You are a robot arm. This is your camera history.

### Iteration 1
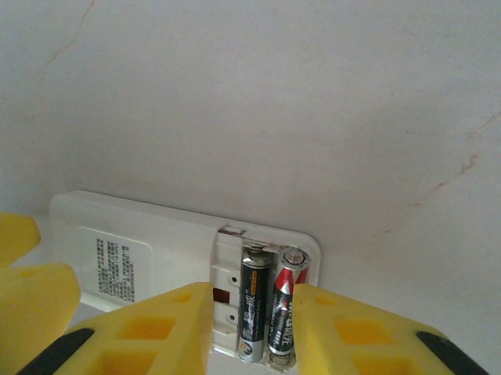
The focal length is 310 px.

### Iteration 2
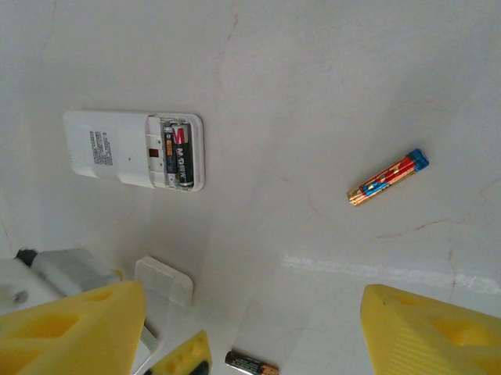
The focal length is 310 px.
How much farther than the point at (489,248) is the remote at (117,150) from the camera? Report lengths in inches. 2.9 in
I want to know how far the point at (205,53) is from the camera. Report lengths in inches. 7.5 in
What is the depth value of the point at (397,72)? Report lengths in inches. 5.8 in
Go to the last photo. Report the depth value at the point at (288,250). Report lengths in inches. 7.9 in
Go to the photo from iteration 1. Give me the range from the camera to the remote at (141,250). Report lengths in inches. 4.8 in
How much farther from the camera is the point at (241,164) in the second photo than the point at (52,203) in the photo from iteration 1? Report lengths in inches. 2.1 in
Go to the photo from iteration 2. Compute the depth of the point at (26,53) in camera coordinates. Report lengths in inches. 10.6 in
